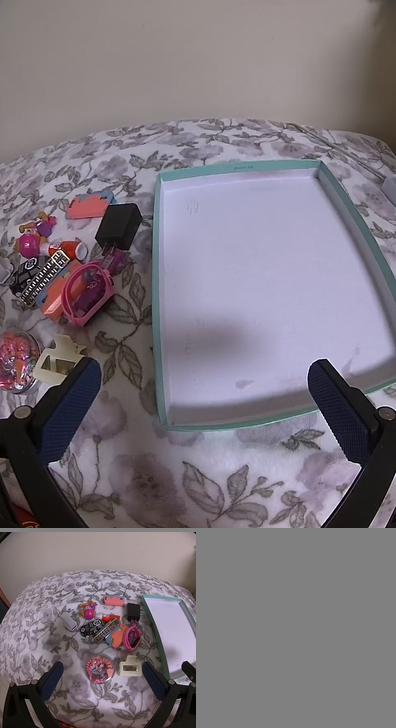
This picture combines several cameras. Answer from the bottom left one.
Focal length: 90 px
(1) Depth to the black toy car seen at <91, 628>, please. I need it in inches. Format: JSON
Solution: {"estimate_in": 10}
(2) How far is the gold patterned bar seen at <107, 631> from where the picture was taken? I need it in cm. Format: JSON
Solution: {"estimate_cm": 24}
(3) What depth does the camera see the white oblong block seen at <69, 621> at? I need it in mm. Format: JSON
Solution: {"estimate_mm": 248}
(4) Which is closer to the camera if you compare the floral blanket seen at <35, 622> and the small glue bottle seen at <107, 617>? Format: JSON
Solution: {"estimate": "small glue bottle"}
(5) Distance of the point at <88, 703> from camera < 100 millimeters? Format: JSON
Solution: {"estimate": false}
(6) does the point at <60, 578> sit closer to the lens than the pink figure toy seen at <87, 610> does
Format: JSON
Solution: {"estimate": false}
